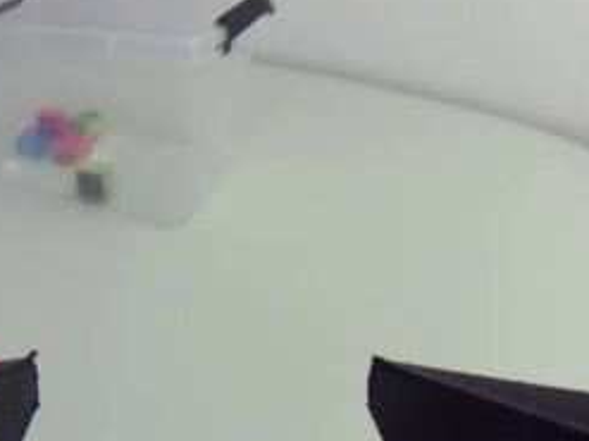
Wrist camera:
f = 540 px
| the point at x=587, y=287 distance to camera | 46.5 centimetres |
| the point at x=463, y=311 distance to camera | 42.4 centimetres |
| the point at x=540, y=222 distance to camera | 53.7 centimetres |
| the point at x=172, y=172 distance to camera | 43.3 centimetres |
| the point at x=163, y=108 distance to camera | 39.1 centimetres |
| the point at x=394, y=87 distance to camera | 75.9 centimetres |
